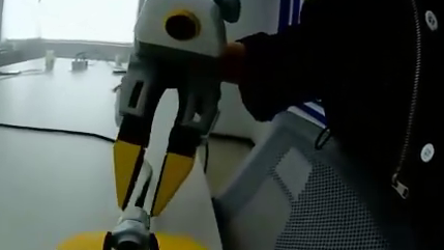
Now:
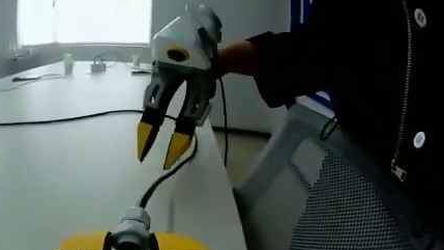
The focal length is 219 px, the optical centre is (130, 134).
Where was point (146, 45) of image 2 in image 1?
[129, 44]
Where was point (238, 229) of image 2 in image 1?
[217, 239]
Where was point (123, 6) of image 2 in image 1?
[110, 5]
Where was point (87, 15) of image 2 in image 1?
[73, 11]
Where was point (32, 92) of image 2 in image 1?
[12, 88]
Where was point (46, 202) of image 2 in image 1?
[17, 205]
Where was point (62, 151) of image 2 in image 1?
[37, 151]
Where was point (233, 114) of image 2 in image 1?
hidden
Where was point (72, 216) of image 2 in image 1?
[44, 220]
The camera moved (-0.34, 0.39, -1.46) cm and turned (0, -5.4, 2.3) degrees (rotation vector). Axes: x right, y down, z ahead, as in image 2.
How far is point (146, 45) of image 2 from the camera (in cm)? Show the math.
Match in image 1: (129, 44)
Lens distortion: too large to triangulate
Depth by eye ≈ 227.0 cm
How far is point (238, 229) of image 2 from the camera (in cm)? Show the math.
Match in image 1: (217, 239)
Lens distortion: too large to triangulate
Depth by eye ≈ 23.8 cm
